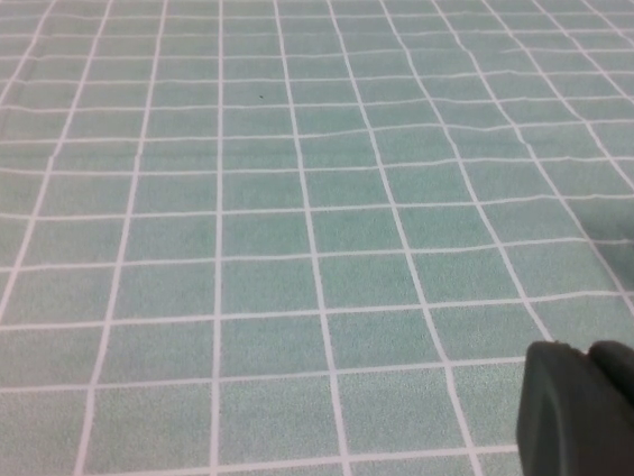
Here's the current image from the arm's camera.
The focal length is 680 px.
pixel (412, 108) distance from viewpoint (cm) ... 47.2
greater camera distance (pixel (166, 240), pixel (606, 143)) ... pixel (606, 143)
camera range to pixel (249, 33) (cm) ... 56.4
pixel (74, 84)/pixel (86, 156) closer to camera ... pixel (86, 156)
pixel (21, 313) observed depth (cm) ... 31.2
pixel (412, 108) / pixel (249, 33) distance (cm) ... 17.1
